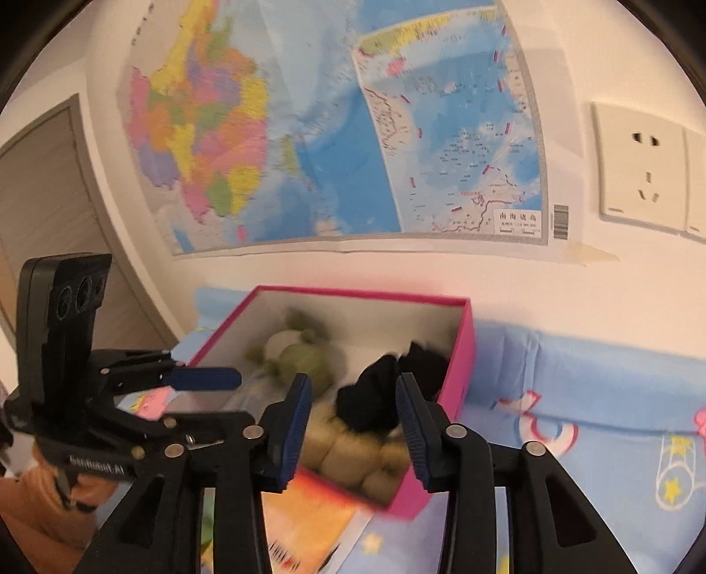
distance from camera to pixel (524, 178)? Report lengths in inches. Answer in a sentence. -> I'd estimate 6 inches.
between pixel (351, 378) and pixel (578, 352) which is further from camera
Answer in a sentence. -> My answer is pixel (351, 378).
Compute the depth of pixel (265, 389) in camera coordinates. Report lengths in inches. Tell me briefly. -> Roughly 13 inches.
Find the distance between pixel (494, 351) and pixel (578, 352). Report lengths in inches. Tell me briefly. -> Straight line: 3 inches.
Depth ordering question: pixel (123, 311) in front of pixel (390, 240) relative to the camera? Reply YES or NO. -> NO
